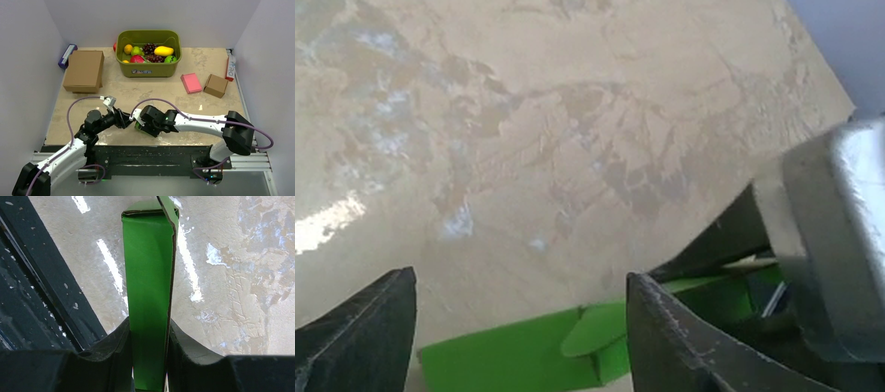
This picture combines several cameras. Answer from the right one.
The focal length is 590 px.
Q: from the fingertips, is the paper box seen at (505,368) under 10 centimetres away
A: yes
